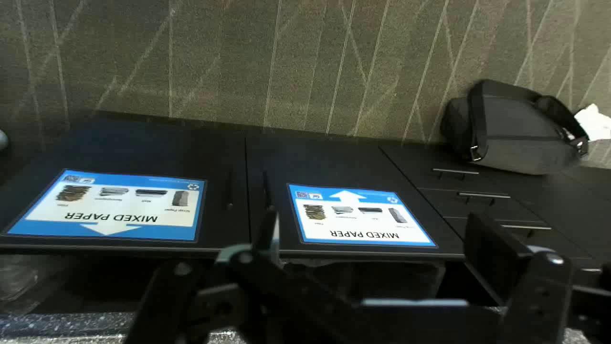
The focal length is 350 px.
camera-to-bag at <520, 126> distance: 118.5 cm
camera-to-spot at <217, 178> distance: 80.4 cm
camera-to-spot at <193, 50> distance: 105.8 cm
